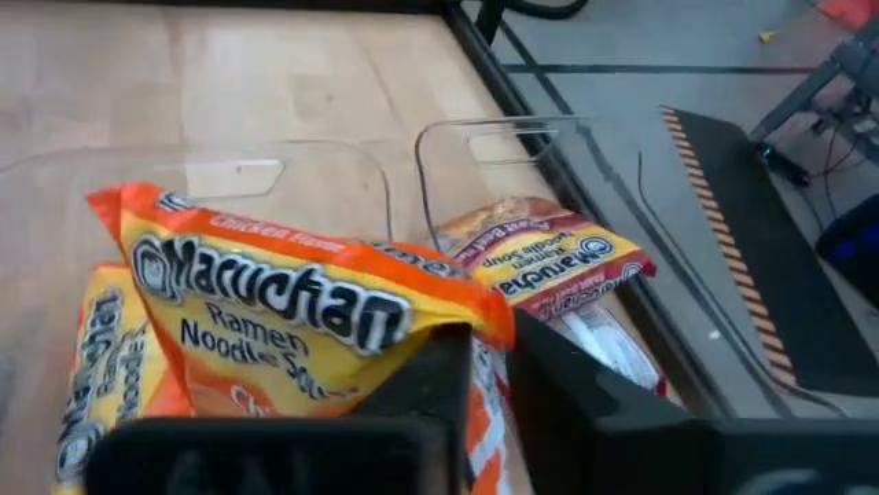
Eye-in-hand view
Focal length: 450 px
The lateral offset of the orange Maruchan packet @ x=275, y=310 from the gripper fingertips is 4.9 cm to the left.
